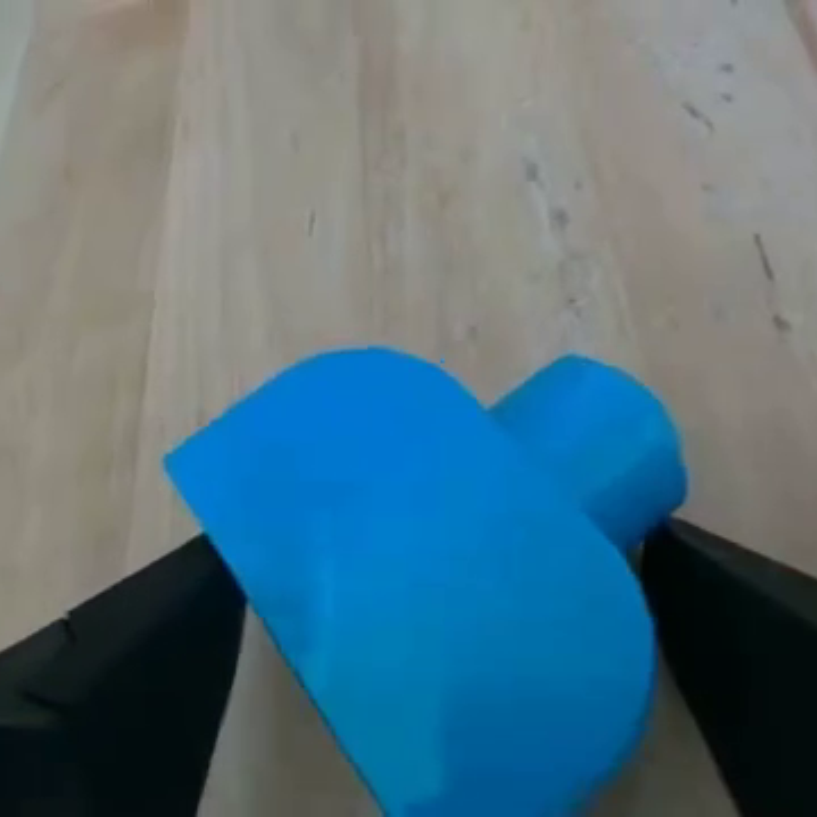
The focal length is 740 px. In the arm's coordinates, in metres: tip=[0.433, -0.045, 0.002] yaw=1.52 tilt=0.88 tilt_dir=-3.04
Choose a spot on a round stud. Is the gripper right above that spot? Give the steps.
Round stud: pixel (607, 443)
Spot straight below the gripper: (441, 544)
Gap right in the picture ~ 0.023 m
Gap up in the picture ~ 0.003 m
Picture right, in the arm's axes = (cos(yaw), sin(yaw)) = (cos(1.52), sin(1.52)) = (0.051, 0.999)
Picture up, in the arm's axes = (-sin(yaw), cos(yaw)) = (-0.999, 0.051)
Move = gap right * picture right + gap up * picture up = 0.023 * (0.051, 0.999) + 0.003 * (-0.999, 0.051) = (-0.002, 0.023) m
Target = tip + move = (0.433, -0.045) + (-0.002, 0.023) = (0.431, -0.022) m
Length of the move = sqrt((-0.002)**2 + 0.023**2) = 0.023 m
Lined up (within 0.02 m)? 0.023 >= 0.02, so no
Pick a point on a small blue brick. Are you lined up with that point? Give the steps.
Small blue brick: pixel (425, 577)
Spot straight below the gripper: (441, 544)
Gap right in the picture ~ 0.002 m
Gap up in the picture ~ -0.015 m
Picture right, in the arm's axes = (cos(yaw), sin(yaw)) = (cos(1.52), sin(1.52)) = (0.051, 0.999)
Picture up, in the arm's axes = (-sin(yaw), cos(yaw)) = (-0.999, 0.051)
Move = gap right * picture right + gap up * picture up = 0.002 * (0.051, 0.999) + (-0.015) * (-0.999, 0.051) = (0.015, 0.001) m
Target = tip + move = (0.433, -0.045) + (0.015, 0.001) = (0.448, -0.044) m
Length of the move = sqrt(0.015**2 + 0.001**2) = 0.015 m
Lined up (within 0.02 m)? 0.015 < 0.02, so yes
